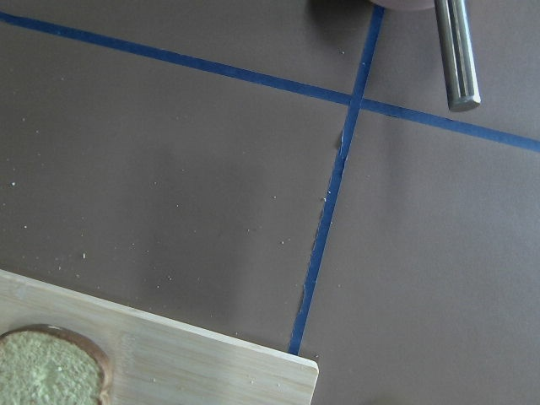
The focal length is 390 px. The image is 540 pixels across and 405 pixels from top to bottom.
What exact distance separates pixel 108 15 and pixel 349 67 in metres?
0.234

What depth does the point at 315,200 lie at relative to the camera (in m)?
0.364

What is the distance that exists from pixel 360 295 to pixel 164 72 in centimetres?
27.9

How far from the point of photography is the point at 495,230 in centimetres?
36.0

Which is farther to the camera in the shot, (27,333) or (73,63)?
(73,63)

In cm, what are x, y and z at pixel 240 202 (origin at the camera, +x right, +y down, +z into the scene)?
(-2.8, 0.2, 36.6)

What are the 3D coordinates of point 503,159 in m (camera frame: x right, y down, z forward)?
(0.214, -0.038, 0.360)

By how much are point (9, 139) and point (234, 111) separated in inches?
8.55

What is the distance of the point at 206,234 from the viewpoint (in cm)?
36.7

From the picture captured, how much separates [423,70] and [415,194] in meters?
0.115

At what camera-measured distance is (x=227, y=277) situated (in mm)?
366

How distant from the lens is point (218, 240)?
36.7 cm

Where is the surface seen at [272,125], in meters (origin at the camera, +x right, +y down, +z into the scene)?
(0.002, -0.071, 0.365)

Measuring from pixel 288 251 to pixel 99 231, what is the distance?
0.590 feet

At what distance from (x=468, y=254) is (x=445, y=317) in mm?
62

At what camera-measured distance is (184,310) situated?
0.367m

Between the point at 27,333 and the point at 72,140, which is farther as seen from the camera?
the point at 72,140

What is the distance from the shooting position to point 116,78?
37.0cm

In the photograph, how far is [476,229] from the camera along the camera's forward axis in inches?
14.18

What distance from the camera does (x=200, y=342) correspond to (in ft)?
1.154
